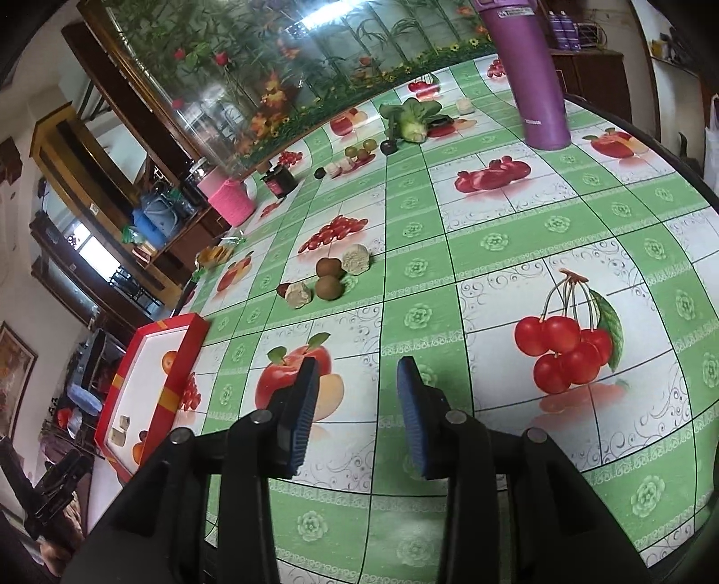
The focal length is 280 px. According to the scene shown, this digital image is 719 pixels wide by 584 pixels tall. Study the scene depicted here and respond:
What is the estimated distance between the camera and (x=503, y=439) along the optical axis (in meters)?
0.069

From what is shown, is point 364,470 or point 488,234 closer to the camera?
point 364,470

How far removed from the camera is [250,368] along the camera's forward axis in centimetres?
24.5

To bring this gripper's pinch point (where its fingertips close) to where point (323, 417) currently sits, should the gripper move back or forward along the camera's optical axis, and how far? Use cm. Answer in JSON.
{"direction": "forward", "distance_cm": 4.6}

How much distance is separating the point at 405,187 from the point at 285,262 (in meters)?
0.176

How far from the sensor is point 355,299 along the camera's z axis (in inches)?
9.19

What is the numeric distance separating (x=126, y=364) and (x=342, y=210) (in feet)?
1.647

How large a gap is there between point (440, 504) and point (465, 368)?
0.260 feet

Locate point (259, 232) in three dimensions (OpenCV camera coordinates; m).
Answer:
(-0.176, -0.116, 0.476)

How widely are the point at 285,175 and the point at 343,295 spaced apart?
399mm

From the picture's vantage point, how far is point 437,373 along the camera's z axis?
156mm

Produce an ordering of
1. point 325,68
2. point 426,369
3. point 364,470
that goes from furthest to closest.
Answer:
point 325,68 → point 426,369 → point 364,470

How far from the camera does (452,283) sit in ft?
0.627

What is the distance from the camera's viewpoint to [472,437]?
0.066 meters

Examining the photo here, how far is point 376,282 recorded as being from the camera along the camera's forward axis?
23.4cm

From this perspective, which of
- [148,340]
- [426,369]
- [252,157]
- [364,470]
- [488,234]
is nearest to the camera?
[364,470]

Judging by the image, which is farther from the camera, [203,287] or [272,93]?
[272,93]

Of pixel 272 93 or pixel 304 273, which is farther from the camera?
pixel 272 93

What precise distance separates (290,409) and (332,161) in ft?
1.865

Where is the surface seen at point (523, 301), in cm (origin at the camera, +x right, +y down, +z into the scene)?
(10.5, 0.3, 15.1)

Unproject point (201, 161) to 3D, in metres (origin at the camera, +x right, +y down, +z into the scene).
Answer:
(-0.343, -0.299, 0.491)

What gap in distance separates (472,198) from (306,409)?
9.39 inches

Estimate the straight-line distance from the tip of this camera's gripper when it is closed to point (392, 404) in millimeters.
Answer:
45

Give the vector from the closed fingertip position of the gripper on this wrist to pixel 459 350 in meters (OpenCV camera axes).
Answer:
(0.061, -0.004, 0.027)

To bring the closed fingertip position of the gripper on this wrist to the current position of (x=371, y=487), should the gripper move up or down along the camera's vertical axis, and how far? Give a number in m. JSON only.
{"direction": "down", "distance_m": 0.071}

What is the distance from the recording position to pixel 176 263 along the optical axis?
1933 millimetres

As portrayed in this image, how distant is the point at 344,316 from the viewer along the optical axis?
22.6 centimetres
